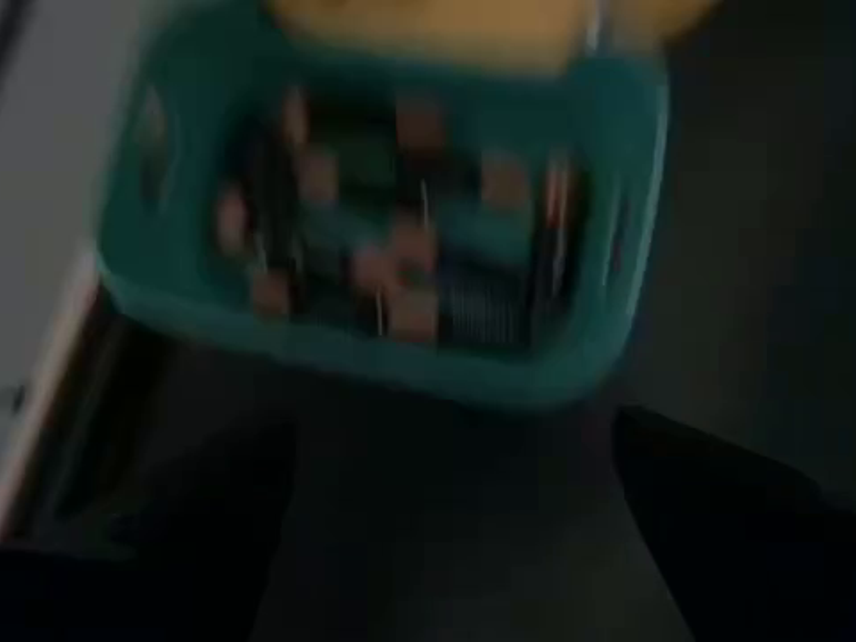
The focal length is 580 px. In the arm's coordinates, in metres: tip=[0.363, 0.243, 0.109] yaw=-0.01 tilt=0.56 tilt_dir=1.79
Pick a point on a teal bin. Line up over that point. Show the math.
Teal bin: pixel (223, 63)
Where the gripper would land: (469, 432)
Error right in the picture: about -0.078 m
Error up in the picture: about 0.123 m
Picture right, in the arm's axes = (cos(yaw), sin(yaw)) = (cos(-0.01), sin(-0.01)) = (1.000, -0.010)
Picture up, in the arm's axes = (-sin(yaw), cos(yaw)) = (0.010, 1.000)
Move = error right * picture right + error up * picture up = -0.078 * (1.000, -0.010) + 0.123 * (0.010, 1.000) = (-0.077, 0.124) m
Target = tip + move = (0.363, 0.243) + (-0.077, 0.124) = (0.286, 0.367) m
Distance to move = sqrt((-0.077)^2 + 0.124^2) = 0.146 m
Already lined up (within 0.02 m)? 0.146 >= 0.02, so no
